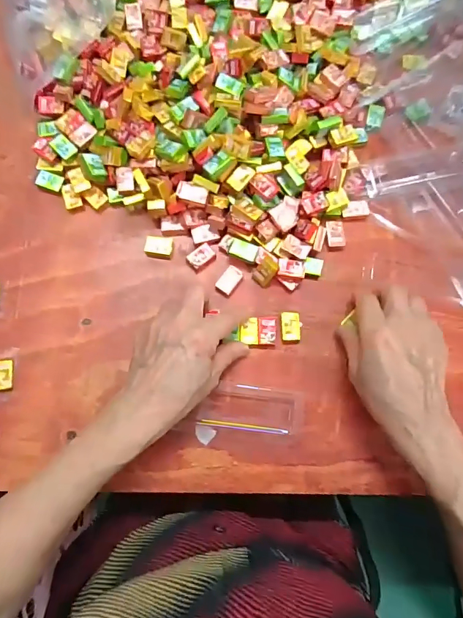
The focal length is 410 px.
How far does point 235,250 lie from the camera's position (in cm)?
38.8

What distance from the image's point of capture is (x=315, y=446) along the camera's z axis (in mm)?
367

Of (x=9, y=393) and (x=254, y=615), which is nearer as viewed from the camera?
(x=254, y=615)

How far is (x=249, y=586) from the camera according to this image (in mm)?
289

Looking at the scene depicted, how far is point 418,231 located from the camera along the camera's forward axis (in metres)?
0.411

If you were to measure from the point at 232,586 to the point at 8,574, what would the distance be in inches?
5.87

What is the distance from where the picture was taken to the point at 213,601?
27.4 cm

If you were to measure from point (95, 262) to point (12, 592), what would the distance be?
26.7 cm

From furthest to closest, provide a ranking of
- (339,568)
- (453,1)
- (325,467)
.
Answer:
(453,1)
(339,568)
(325,467)

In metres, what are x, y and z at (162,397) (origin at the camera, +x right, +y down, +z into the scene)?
(-0.052, 0.066, 0.310)

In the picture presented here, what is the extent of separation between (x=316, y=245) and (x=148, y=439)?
23.0 centimetres

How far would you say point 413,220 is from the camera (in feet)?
1.354

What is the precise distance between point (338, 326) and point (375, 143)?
0.663 ft

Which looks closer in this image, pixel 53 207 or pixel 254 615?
pixel 254 615

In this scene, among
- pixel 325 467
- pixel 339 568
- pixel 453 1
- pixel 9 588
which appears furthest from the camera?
pixel 453 1

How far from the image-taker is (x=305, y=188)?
405 millimetres

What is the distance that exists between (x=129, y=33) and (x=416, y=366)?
0.438 metres

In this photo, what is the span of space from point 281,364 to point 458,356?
169 millimetres

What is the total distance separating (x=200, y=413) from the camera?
14.57 inches

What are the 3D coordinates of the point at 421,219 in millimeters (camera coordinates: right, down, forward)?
(189, -89, 412)

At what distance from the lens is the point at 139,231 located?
40.7cm

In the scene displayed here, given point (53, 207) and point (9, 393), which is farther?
point (53, 207)

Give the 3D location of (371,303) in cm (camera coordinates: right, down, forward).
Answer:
(11.6, -0.4, 34.3)
